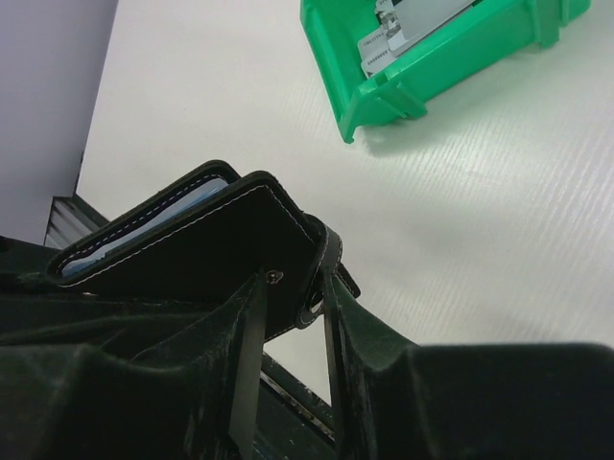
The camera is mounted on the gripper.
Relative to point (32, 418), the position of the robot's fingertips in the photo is higher.
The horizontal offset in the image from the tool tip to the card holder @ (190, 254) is 3.4 cm to the left.
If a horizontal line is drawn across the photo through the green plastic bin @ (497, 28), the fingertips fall below it.
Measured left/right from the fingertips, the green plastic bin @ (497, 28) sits 11.1 cm to the right.
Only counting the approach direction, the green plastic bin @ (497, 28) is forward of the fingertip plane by 13.6 cm.
